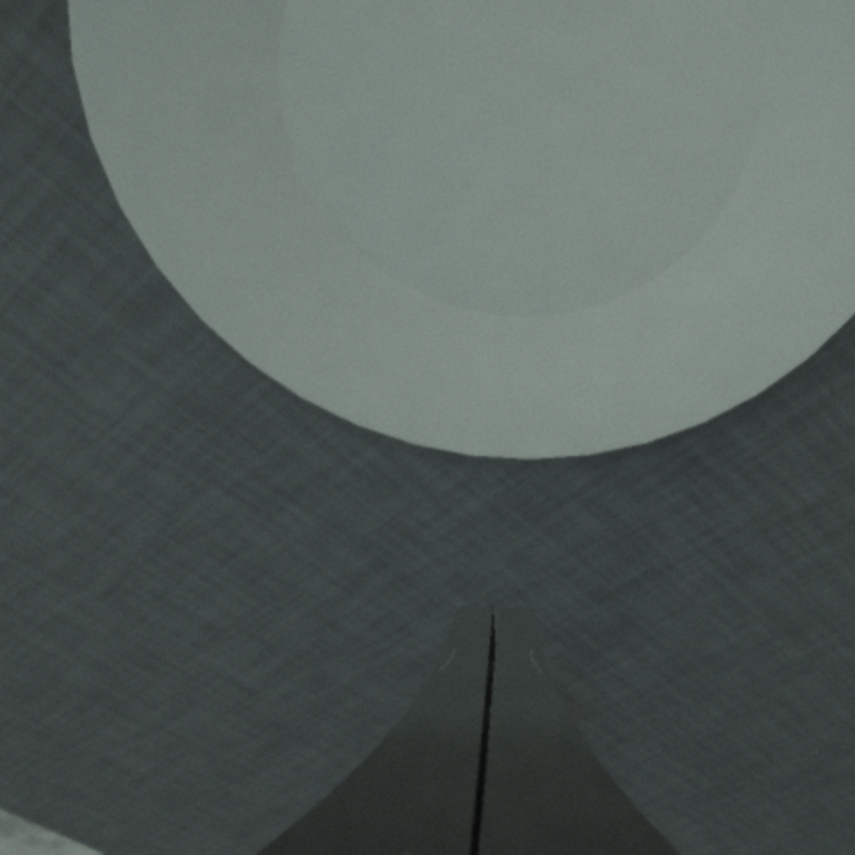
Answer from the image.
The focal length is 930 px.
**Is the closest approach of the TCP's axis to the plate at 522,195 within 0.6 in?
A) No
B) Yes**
A) No

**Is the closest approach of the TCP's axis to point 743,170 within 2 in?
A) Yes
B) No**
B) No

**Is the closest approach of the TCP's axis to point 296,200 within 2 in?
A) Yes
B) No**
B) No

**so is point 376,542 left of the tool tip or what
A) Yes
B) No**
A) Yes

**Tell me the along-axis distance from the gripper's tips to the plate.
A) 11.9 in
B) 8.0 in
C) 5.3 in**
B) 8.0 in

